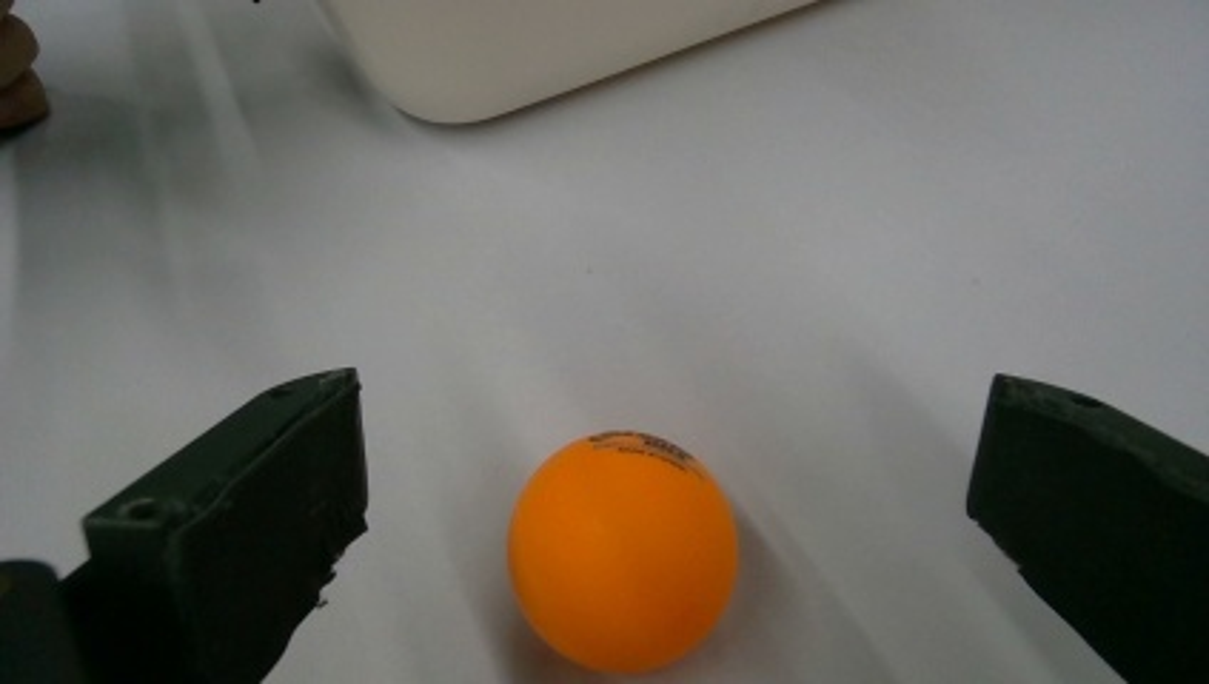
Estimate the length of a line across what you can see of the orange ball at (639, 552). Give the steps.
True span ≈ 3.8 cm
Edges: (508, 552), (737, 552)
Apparent span = 737 - 508 = 229 px
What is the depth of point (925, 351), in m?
0.153
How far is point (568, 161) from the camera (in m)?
0.202
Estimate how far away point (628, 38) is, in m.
0.208
